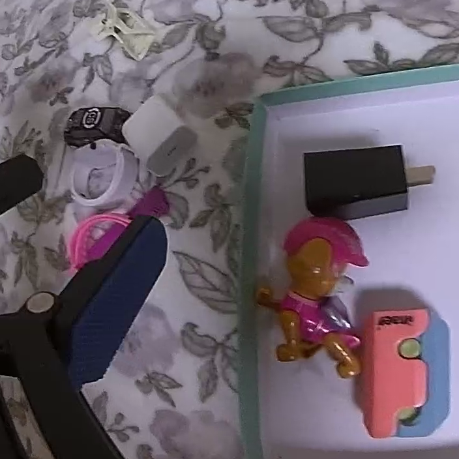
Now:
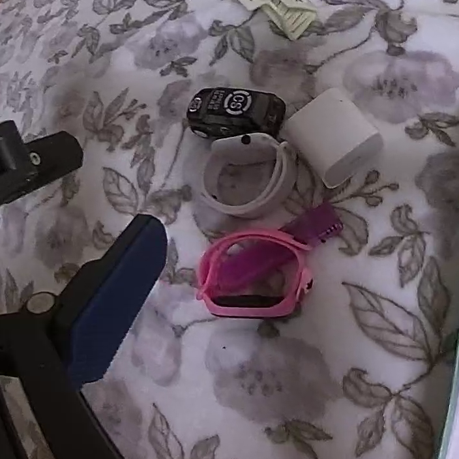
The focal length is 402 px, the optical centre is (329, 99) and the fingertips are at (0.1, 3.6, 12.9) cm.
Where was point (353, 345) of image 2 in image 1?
[185, 303]
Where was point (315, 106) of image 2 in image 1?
[139, 113]
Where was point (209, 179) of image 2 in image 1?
[79, 182]
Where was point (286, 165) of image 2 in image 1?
[124, 162]
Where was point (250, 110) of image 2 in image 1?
[99, 123]
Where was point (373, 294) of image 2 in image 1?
[195, 259]
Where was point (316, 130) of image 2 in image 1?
[138, 131]
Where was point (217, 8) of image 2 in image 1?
[87, 43]
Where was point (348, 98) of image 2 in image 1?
[166, 102]
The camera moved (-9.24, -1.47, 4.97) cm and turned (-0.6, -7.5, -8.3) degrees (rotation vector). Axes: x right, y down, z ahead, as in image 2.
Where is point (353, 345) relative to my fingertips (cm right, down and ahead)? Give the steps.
Match in image 1: (185, 303)
Lens distortion: too large to triangulate
Depth ~ 18.3 cm
Right of the camera ~ 1.3 cm
Down from the camera ~ 12.9 cm
Offset = (right, down, depth) - fingertips = (1.3, 12.9, 18.3) - (0.1, 3.6, 12.9) = (1.2, 9.3, 5.4) cm
Is that point where the fingertips would close? no
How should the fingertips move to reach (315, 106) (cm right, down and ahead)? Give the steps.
Match in image 1: (139, 113)
Lens distortion: too large to triangulate
Depth ~ 23.5 cm
Right of the camera = (x - centre x) * depth / focal length = (315 - 329) * 23.5 / 402 = -0.8 cm
Down from the camera = (y - centre y) * depth / focal length = (106 - 99) * 23.5 / 402 = 0.4 cm
Offset = (right, down, depth) - fingertips = (-0.8, 0.4, 23.5) - (0.1, 3.6, 12.9) = (-0.9, -3.2, 10.6) cm
Is that point where the fingertips would close? no
